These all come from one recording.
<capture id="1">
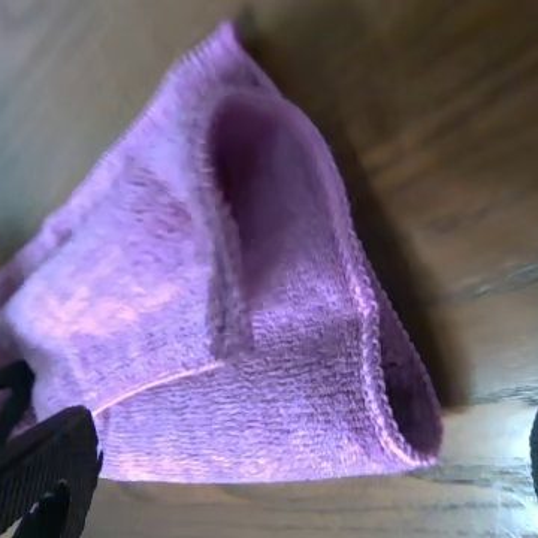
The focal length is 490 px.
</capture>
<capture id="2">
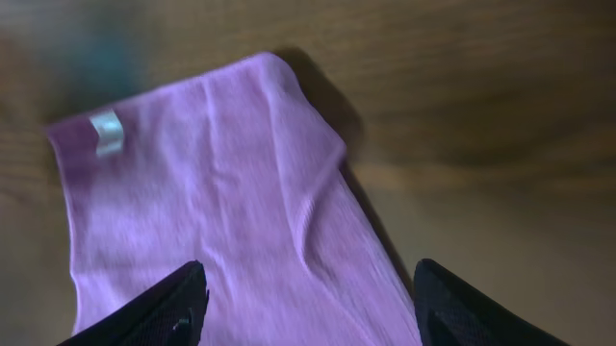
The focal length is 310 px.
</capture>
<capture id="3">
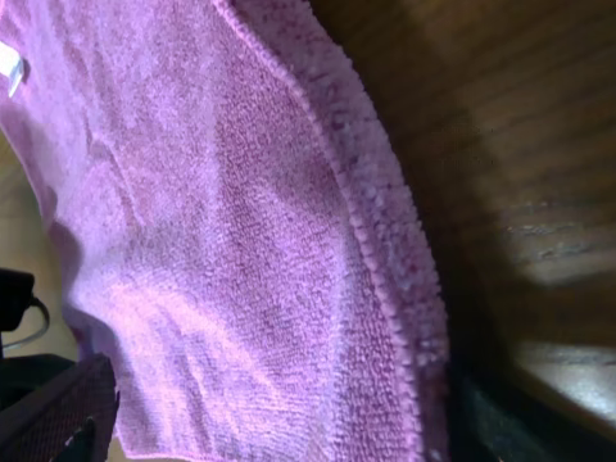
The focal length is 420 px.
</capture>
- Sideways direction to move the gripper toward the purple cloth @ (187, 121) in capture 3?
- Left
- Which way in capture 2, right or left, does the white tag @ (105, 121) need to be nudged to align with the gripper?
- Right
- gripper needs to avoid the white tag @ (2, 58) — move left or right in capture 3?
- Right
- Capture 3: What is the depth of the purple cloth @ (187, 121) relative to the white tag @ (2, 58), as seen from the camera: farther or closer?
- Closer
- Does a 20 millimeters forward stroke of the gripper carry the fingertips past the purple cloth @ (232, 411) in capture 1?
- No
